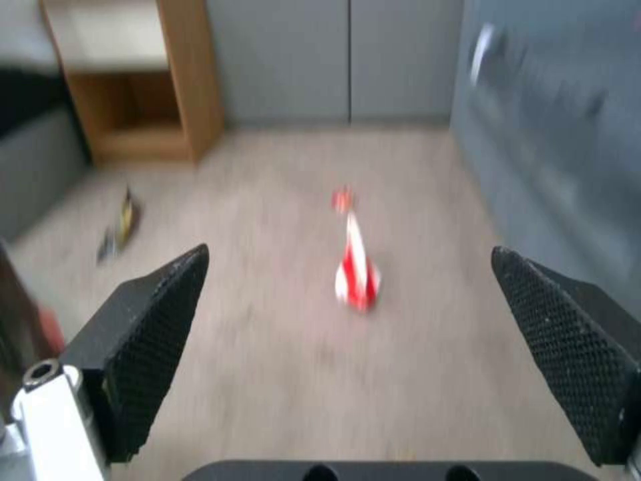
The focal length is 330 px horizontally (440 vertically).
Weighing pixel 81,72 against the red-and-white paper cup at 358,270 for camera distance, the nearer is the red-and-white paper cup at 358,270.
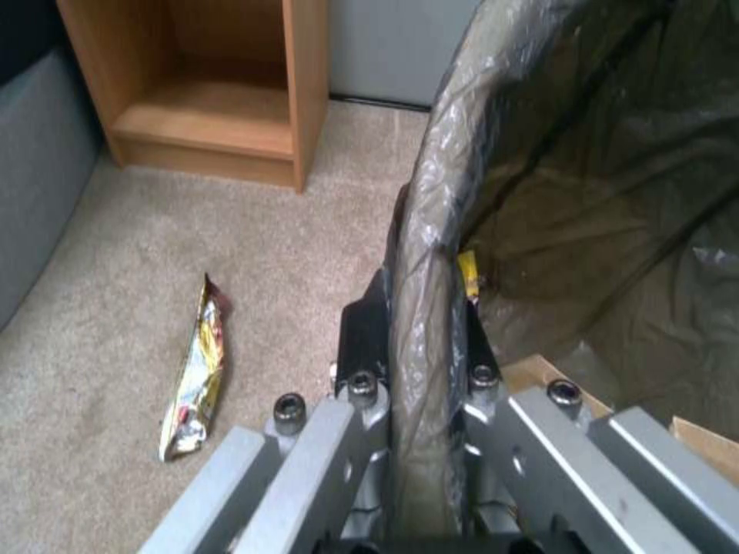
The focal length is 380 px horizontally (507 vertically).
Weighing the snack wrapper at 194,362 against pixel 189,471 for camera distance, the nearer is pixel 189,471.
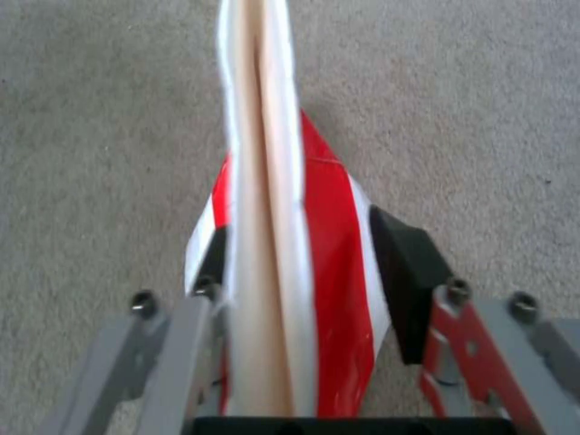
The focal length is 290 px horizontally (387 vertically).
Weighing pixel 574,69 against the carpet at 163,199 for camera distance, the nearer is the carpet at 163,199.
